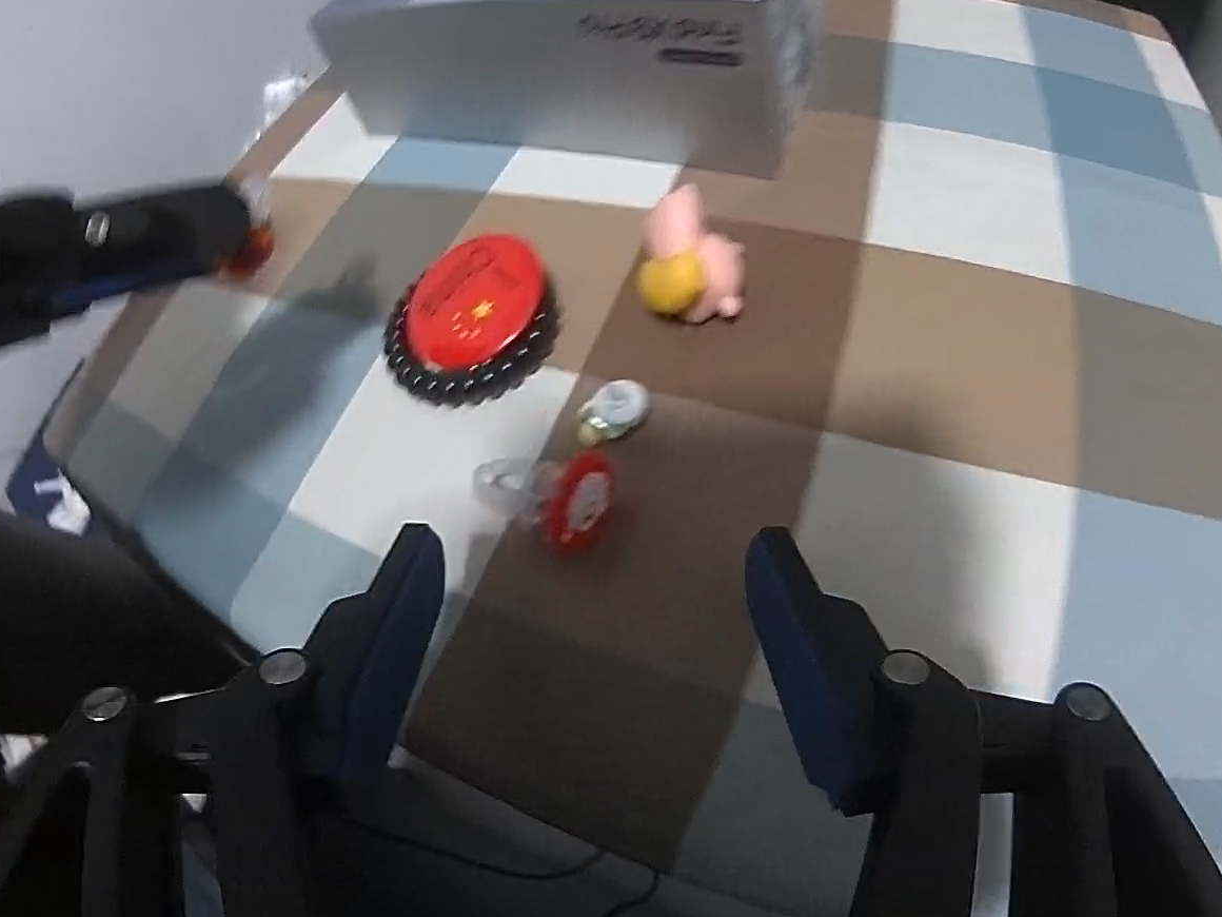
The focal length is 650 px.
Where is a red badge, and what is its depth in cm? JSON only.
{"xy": [477, 296], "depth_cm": 17.3}
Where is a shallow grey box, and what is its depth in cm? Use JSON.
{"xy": [484, 34], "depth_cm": 19.0}
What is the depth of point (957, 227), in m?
0.167
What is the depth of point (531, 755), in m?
0.116
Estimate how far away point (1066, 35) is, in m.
0.210
